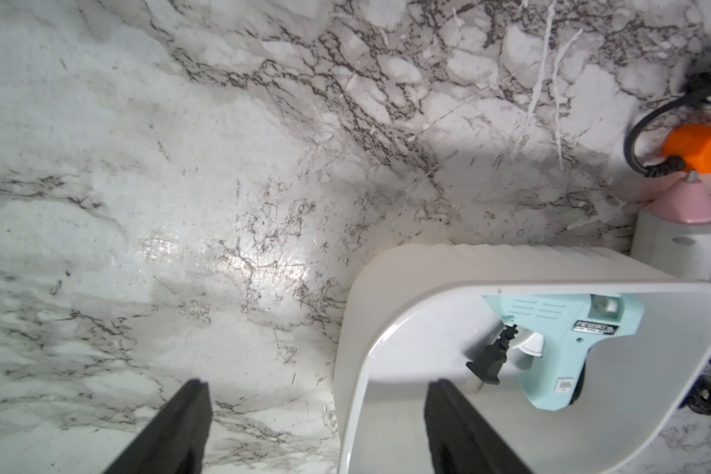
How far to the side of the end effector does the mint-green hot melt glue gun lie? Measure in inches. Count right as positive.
6.7
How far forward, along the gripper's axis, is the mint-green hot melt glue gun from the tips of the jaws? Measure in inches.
4.0
